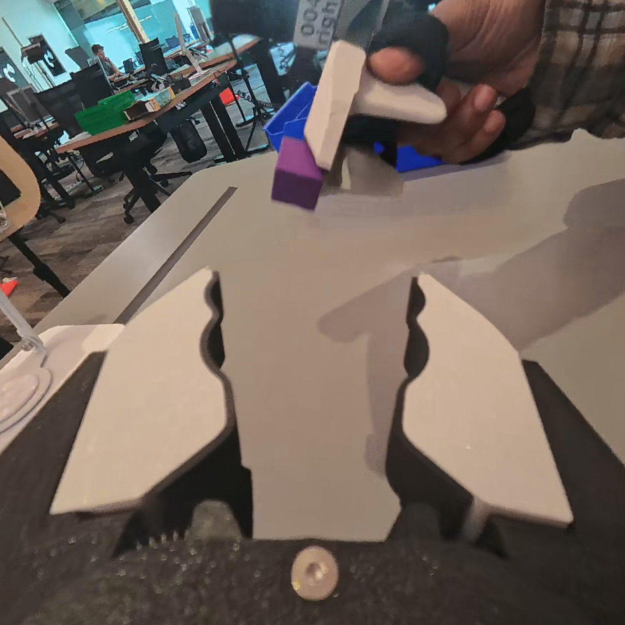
In the actual world, the cube at (297, 174) is how far from the surface at (439, 266) in millimeters? Return JSON.
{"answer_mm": 228}
I'd like to know the distance between the surface at (284, 185) and the dark groove at (186, 245). In millimeters, please. Return JSON.
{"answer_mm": 457}
depth from camera for the surface at (205, 222)
In millimeters, please. Return JSON.
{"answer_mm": 622}
